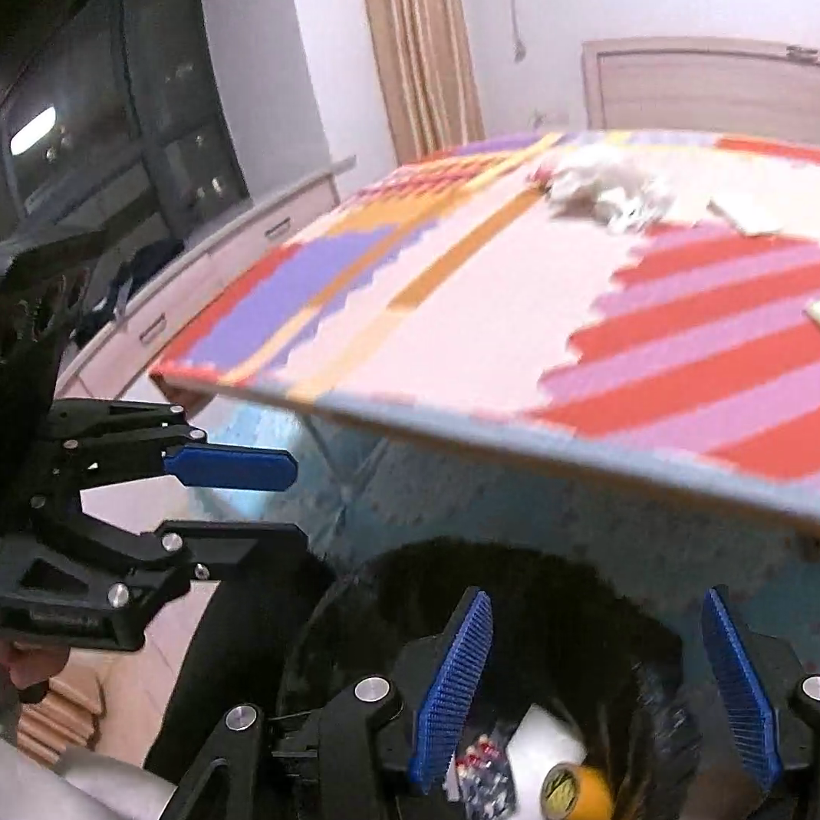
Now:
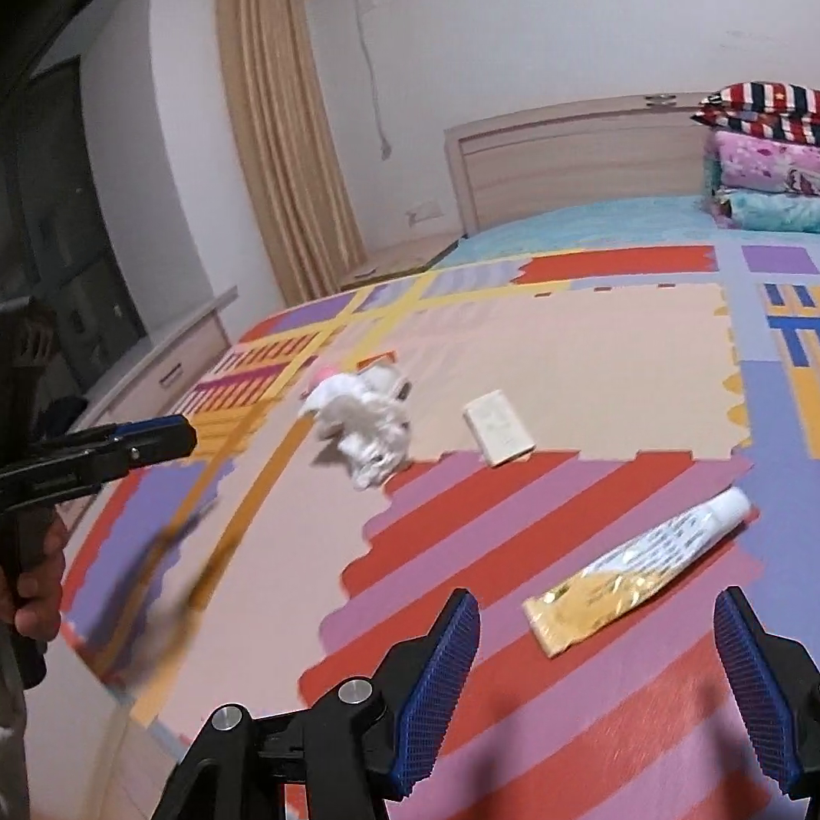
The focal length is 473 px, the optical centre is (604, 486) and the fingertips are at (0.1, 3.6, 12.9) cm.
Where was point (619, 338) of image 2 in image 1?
out of view
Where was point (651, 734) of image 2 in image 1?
out of view
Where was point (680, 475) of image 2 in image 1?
out of view
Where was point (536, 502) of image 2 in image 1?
[792, 259]
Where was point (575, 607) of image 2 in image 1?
out of view
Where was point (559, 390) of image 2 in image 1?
[787, 208]
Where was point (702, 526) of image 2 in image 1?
out of view
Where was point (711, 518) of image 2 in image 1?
out of view
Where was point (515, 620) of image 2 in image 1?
[794, 314]
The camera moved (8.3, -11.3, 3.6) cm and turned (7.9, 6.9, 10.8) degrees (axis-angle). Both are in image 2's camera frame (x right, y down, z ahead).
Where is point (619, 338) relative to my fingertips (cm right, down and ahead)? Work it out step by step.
Match in image 1: out of view, so can't triangulate
Depth by eye ≈ 29.8 cm
Right of the camera ≈ 1.0 cm
Down from the camera ≈ -9.6 cm
From the fingertips = (right, down, depth) − fingertips = (1.0, -9.6, 29.8) − (0.1, 3.6, 12.9) = (0.9, -13.2, 16.9) cm
If I closed now, would that point be between the fingertips? no
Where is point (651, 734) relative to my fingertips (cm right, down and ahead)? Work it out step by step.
Match in image 1: out of view, so can't triangulate
Depth by eye ≈ 13.6 cm
Right of the camera ≈ 1.5 cm
Down from the camera ≈ 8.0 cm
From the fingertips = (right, down, depth) − fingertips = (1.5, 8.0, 13.6) − (0.1, 3.6, 12.9) = (1.4, 4.4, 0.7) cm
If I closed now, would that point be between the fingertips? no
